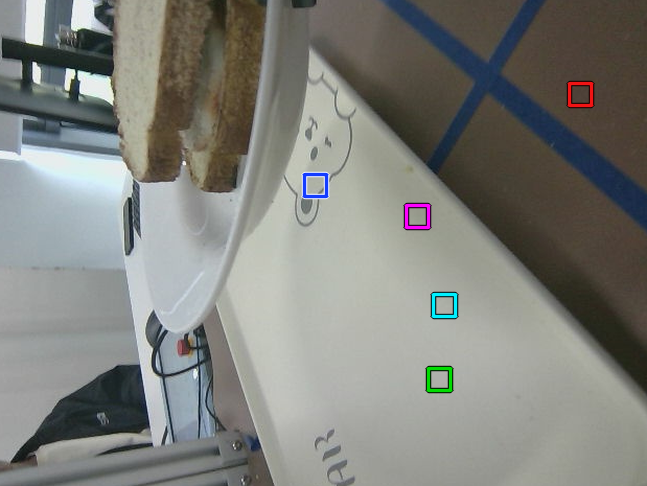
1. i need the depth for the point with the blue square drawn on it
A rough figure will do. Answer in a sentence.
The depth at the point with the blue square drawn on it is 316mm.
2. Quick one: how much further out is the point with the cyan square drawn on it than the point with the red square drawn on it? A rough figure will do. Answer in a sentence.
Seen from the camera, the point with the cyan square drawn on it lies further off than the point with the red square drawn on it by about 49mm.
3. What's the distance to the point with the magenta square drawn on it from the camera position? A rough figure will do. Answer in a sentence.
By my estimate, the point with the magenta square drawn on it is 242mm from the camera.
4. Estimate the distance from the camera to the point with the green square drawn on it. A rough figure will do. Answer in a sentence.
The estimated depth of the point with the green square drawn on it from the camera is 231mm.
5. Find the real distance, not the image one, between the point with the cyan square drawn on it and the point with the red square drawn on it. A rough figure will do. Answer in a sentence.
Measured in 3D, the distance from the point with the cyan square drawn on it to the point with the red square drawn on it is 105mm.
